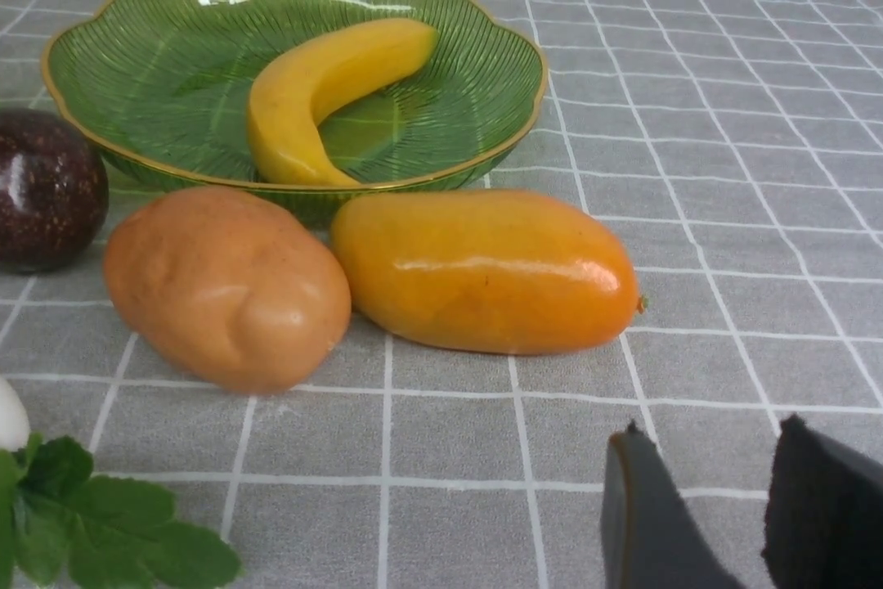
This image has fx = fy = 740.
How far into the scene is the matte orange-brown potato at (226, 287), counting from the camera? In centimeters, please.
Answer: around 23 centimeters
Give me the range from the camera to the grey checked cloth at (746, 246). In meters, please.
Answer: around 0.36 meters
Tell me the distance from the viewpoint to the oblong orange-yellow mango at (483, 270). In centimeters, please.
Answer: around 26 centimeters
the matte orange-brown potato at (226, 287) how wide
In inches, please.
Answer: around 3 inches
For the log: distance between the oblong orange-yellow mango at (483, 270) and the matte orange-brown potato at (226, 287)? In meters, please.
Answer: around 0.09 meters
